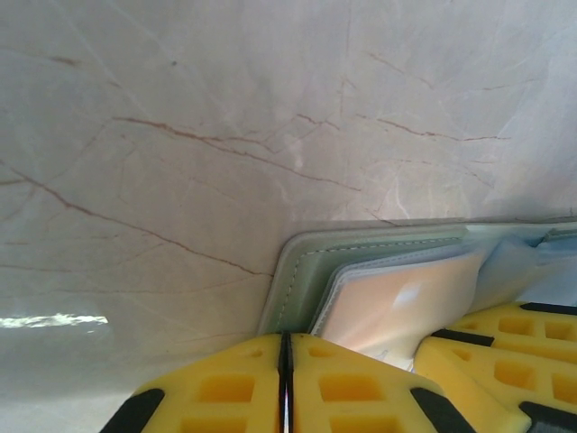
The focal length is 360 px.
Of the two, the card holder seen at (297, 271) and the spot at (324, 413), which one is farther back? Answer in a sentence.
Of the card holder seen at (297, 271) and the spot at (324, 413), the camera is farther from the card holder seen at (297, 271).
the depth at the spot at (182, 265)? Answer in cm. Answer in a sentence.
Looking through the camera, the spot at (182, 265) is about 6.8cm away.
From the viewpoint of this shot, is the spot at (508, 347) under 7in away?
Yep
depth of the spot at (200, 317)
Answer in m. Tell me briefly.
The spot at (200, 317) appears at a camera distance of 0.078m.
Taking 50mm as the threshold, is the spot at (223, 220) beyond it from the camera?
Yep
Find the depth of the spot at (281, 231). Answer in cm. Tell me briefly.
The spot at (281, 231) is at a depth of 7.4cm.
